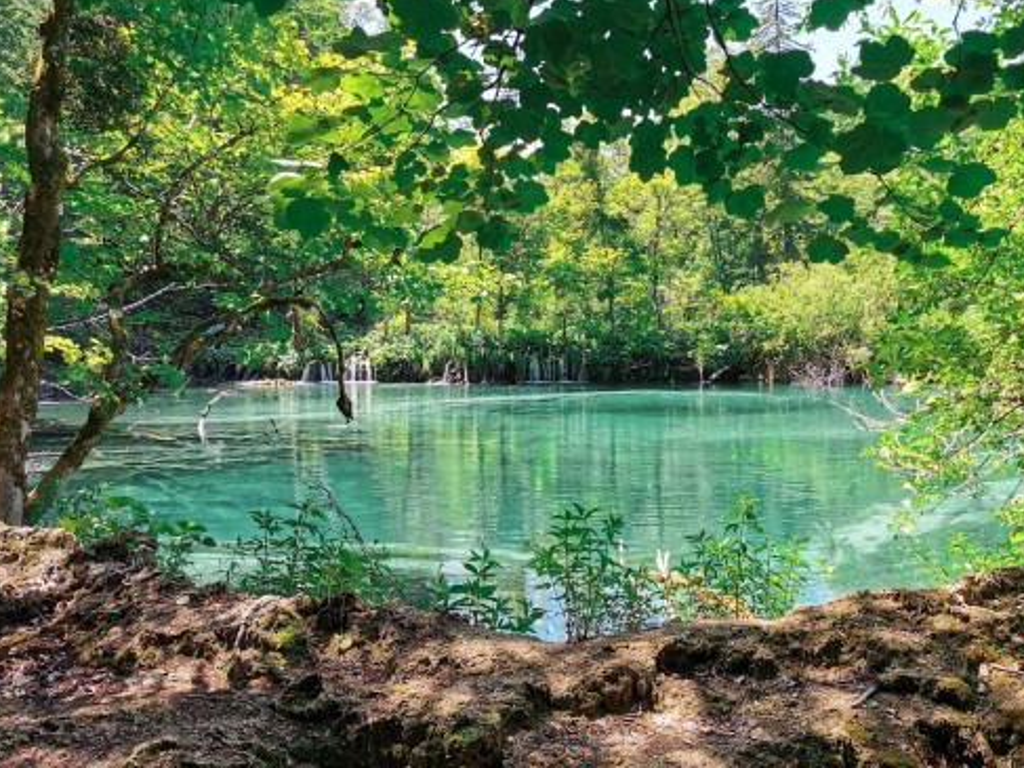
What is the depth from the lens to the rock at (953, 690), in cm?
193.1
